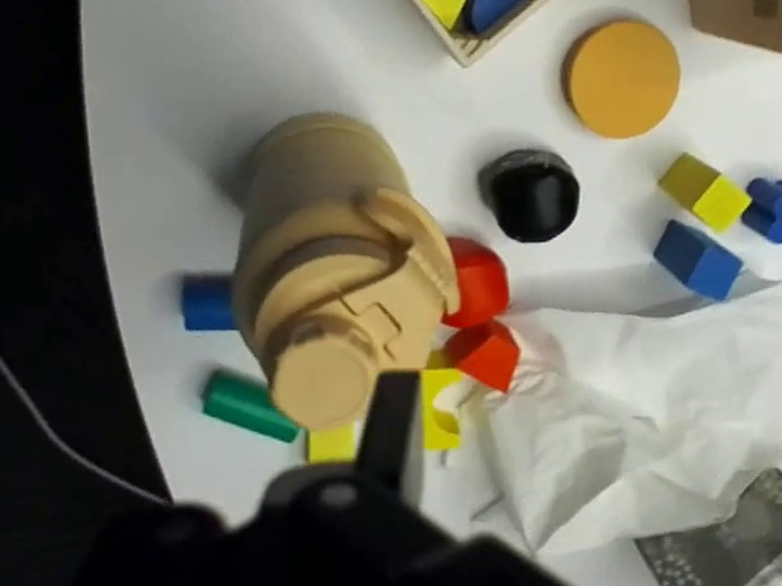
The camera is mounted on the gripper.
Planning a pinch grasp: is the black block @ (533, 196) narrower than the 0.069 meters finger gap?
yes
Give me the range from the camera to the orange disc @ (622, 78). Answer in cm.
57.3 centimeters
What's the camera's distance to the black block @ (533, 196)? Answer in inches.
22.0 inches
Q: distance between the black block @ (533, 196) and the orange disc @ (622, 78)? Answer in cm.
9.4 centimeters
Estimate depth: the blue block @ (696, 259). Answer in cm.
58.4 centimeters
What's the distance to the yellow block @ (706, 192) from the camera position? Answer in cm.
56.6 centimeters
